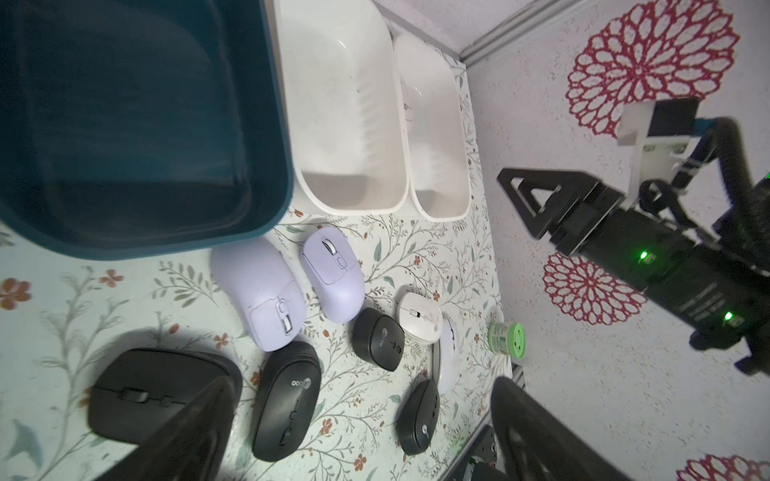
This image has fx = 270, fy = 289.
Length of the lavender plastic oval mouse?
10.6 cm

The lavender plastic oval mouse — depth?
29.4 cm

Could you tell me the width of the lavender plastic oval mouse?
5.8 cm

